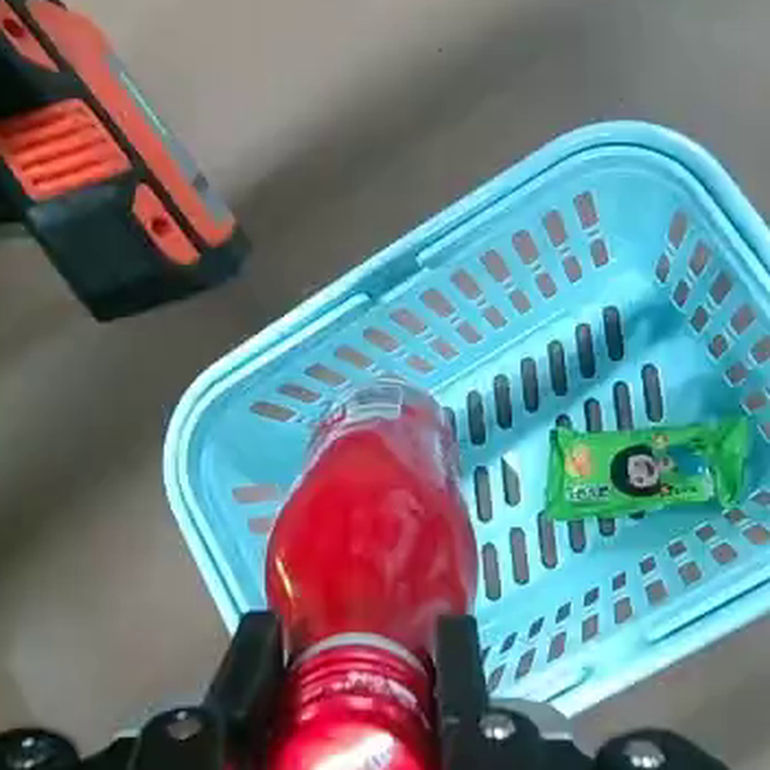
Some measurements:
1. After rotating this photo by 180 degrees, is the green snack to the left or right of the red cola bottle at (370, 558)?
left
2. Suppose a person claims the green snack is closer to the lens than the red cola bottle at (370, 558). Is that person right or wrong?
wrong
3. A person stands opposite the camera, facing it. Is 'reach left from the green snack' the right advice for getting the red cola bottle at (370, 558)?
no
